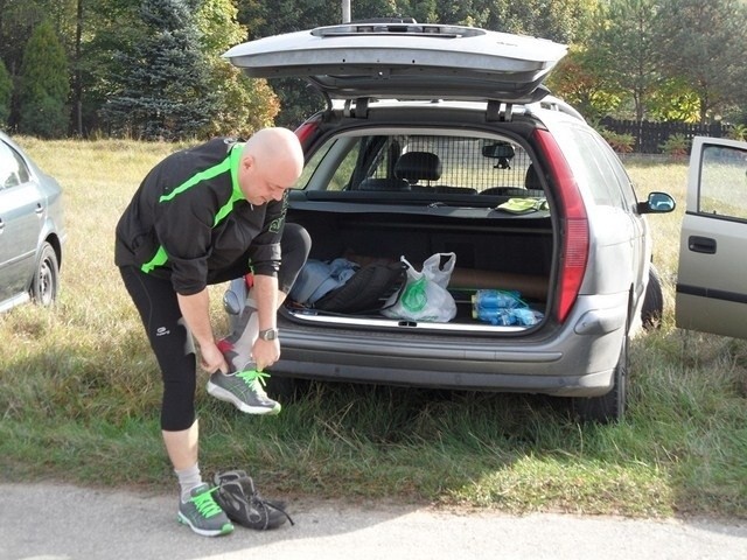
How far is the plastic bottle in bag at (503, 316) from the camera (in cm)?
534.0
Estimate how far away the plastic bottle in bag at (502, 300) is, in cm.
553.9
